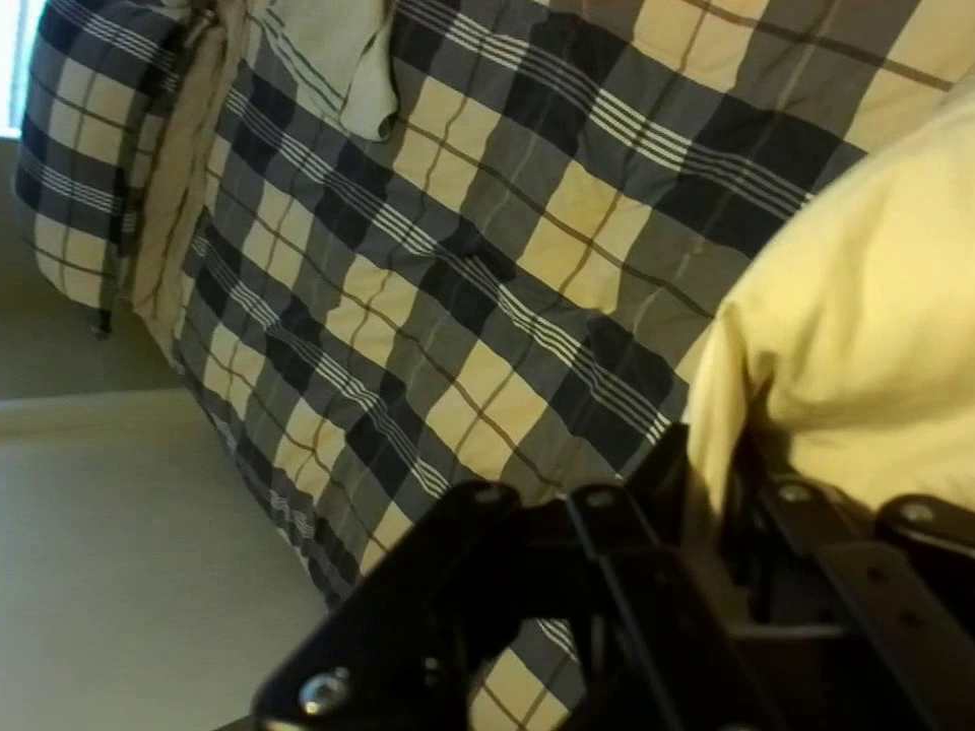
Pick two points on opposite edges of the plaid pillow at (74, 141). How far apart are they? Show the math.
Physical span ≈ 25.7 cm
Edge pixels: (22, 124), (151, 167)
Span in the image = sqrt((151 - 22)^2 + (167 - 124)^2) = 136 px
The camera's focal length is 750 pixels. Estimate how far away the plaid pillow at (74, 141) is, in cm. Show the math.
Depth = focal length * physical span / span in the image = 750 * 25.7 / 136 = 141.7 cm
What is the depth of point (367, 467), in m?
1.237
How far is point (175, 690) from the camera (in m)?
1.317
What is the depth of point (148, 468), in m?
1.634
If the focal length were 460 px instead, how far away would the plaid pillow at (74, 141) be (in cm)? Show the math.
Depth = focal length * physical span / span in the image = 460 * 25.7 / 136 = 86.9 cm
